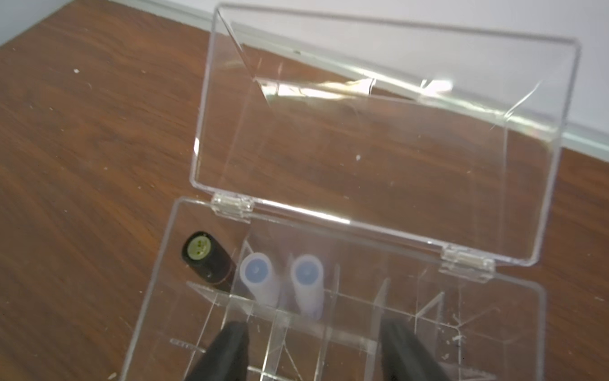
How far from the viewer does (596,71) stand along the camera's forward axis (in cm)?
25.8

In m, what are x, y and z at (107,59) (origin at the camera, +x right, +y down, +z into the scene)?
(-0.272, -0.170, 0.400)

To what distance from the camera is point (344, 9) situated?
328mm

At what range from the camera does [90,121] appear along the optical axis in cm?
34.2

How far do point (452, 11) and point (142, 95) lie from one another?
35.4 centimetres

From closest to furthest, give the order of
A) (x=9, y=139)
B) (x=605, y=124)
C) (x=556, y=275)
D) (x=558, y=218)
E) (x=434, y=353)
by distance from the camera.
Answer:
(x=434, y=353)
(x=556, y=275)
(x=558, y=218)
(x=605, y=124)
(x=9, y=139)

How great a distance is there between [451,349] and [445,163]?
5.89 inches

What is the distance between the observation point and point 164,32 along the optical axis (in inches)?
16.77

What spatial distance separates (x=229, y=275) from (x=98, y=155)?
0.221m

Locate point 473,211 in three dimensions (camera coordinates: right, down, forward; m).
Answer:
(0.146, 0.015, 0.266)

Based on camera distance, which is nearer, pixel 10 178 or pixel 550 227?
pixel 550 227

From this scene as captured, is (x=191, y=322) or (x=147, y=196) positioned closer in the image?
(x=191, y=322)

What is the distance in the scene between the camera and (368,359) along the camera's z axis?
0.213 metres

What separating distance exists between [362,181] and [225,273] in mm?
148

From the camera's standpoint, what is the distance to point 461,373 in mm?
208

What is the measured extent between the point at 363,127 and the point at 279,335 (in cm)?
20.0

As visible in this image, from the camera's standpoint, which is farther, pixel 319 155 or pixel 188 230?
pixel 319 155

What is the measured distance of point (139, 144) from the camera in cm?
32.1

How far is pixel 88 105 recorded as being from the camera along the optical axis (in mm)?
354

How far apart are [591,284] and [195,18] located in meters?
0.532

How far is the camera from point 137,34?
0.427 meters

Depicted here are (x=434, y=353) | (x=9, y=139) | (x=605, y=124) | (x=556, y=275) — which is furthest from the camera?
(x=9, y=139)

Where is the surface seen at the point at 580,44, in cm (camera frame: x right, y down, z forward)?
(23.3, -11.6, 24.7)
